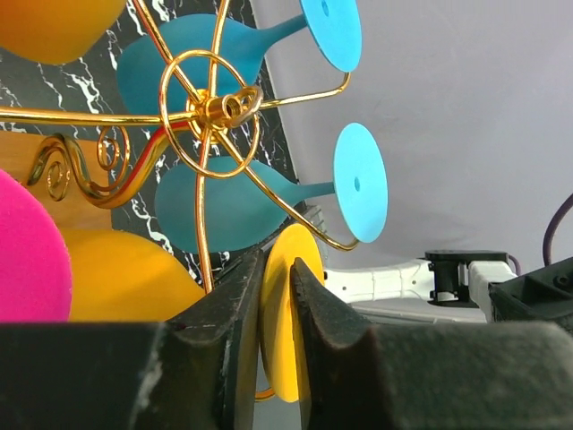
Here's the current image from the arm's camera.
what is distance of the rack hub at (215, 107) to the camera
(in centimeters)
about 14.6 centimeters

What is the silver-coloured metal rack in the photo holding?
The rack is gold-coloured; it holds coloured glasses.

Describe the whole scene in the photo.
A shiny gold wire rack holds stemmed glasses in blue, yellow-orange and pink. Dark gripper fingers at the bottom are around the yellow base of one glass. Behind are a black surface with white marbling, a plain grey area, and a white and black piece of equipment.

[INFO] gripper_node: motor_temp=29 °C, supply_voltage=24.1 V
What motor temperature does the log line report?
29 °C

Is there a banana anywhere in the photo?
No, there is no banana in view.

